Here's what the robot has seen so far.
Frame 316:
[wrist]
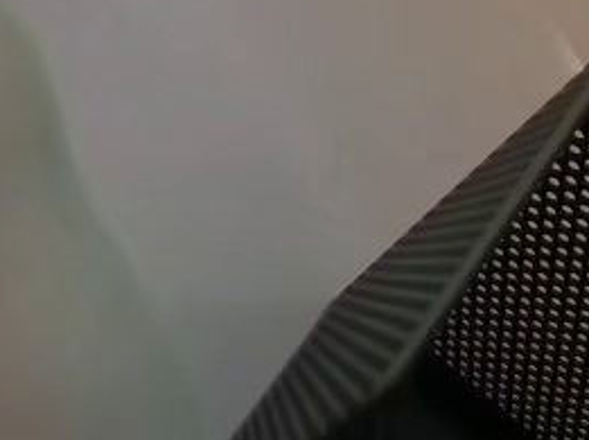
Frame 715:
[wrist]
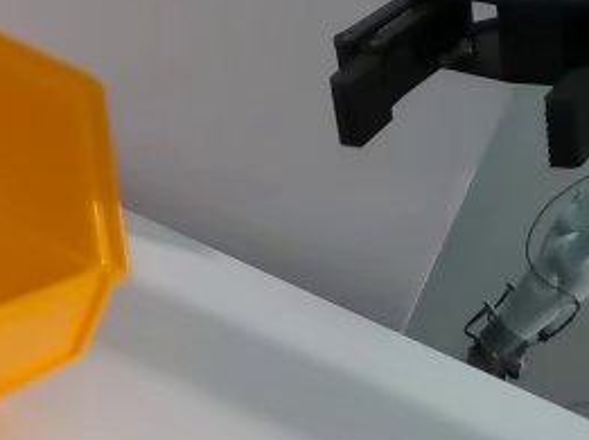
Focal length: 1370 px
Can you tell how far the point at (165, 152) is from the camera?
33.4 inches.
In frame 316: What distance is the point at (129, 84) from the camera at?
10.8 inches.
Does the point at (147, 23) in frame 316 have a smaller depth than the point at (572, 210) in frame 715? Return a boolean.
True
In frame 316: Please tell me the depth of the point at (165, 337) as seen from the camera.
10.0 inches.
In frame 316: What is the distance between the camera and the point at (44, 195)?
10.1 inches.
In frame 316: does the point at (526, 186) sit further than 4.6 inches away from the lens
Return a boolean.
True
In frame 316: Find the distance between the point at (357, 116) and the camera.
11.5 inches.
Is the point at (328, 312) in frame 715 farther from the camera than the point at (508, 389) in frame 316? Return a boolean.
True
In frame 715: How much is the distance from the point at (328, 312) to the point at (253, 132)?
5.2 inches.
